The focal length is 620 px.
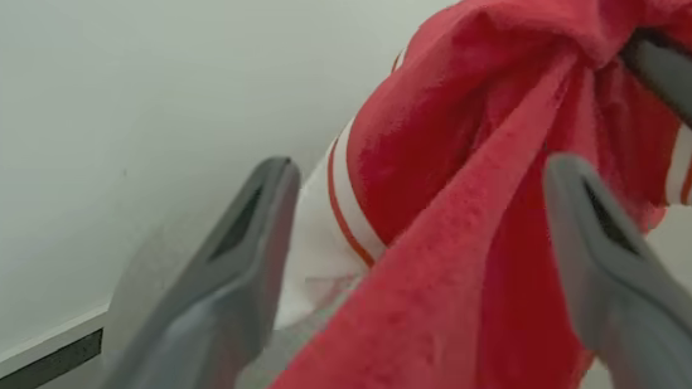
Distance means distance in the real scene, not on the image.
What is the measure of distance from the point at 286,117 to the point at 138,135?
27.2cm

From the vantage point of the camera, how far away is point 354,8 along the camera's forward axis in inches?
40.10

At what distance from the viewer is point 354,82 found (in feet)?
3.591

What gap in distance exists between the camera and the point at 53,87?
26.44 inches

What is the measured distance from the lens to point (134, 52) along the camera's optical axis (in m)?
0.731

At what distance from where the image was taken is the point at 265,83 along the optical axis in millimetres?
921

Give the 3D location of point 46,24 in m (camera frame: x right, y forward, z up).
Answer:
(-0.304, 0.637, 0.174)

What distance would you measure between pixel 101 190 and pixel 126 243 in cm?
9.3

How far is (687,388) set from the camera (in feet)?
0.213

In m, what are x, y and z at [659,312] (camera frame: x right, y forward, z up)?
(0.038, 0.073, -0.015)

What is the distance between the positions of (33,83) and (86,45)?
6.7 cm

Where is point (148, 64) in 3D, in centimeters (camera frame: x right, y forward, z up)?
(-23.6, 75.2, 15.7)

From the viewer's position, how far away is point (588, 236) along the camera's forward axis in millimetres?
85

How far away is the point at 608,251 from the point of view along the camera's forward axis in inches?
3.24

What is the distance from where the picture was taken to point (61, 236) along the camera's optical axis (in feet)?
2.481
